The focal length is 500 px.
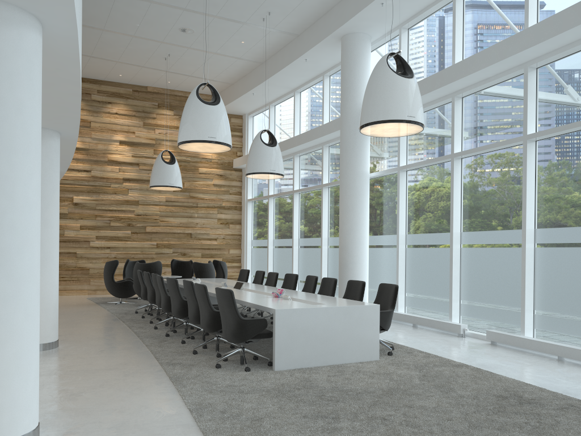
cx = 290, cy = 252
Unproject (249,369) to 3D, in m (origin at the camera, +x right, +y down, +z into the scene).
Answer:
(-0.47, 1.36, 5.87)

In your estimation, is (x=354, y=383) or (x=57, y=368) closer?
(x=354, y=383)

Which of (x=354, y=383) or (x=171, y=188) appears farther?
(x=171, y=188)

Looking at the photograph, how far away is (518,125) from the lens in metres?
7.87

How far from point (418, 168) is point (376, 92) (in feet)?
12.6

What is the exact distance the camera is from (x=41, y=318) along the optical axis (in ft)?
22.9

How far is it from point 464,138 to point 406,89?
2.93m

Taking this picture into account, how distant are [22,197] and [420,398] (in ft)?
12.6

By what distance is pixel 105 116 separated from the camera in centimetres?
1576

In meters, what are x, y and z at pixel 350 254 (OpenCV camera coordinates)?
(1.29, 0.03, 10.88)

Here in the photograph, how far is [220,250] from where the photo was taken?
17.3 meters

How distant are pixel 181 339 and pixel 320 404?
3.50 metres

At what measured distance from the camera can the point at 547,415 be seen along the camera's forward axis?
440 centimetres

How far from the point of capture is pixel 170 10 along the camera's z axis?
1109cm

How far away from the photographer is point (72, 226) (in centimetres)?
1535

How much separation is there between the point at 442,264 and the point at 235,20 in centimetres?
722

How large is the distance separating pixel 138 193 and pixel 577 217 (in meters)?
12.9

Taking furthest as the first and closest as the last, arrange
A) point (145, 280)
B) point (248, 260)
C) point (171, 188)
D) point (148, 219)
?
point (248, 260), point (148, 219), point (171, 188), point (145, 280)

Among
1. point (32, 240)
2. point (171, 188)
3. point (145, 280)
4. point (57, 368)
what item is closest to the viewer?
point (32, 240)

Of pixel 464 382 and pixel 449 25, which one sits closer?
pixel 464 382

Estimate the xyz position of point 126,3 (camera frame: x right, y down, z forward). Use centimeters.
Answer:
(-352, -535, 1081)

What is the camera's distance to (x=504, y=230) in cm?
811

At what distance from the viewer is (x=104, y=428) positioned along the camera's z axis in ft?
13.1
